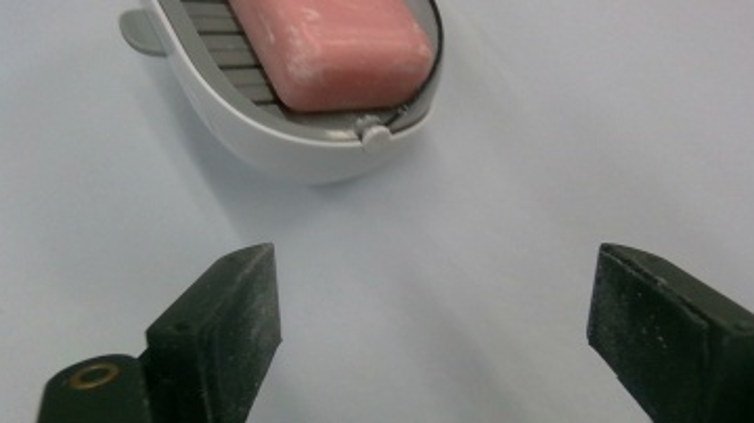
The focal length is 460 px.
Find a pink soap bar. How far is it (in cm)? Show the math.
Location: (342, 49)
Endpoints: (258, 55), (432, 55)
Span in pixels = 432 − 258 = 174 px
Actual span ≈ 5.5 cm
Depth = focal length × actual span / span in pixels = 460 × 5.5 / 174 = 14.5 cm
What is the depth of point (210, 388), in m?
0.068
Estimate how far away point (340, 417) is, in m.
0.155
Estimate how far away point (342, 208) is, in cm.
18.0
